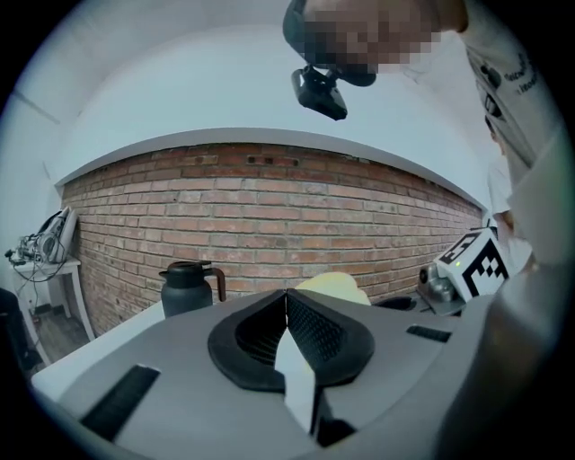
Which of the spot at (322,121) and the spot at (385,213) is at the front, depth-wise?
The spot at (322,121).
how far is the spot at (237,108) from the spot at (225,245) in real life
54.2 cm.
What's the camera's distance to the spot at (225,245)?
50.8 cm.
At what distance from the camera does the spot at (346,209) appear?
58.0 cm.
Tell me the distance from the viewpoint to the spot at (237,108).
40.0 cm.
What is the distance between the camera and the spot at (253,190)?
53.9 cm.
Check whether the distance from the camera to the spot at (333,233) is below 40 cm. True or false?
False.
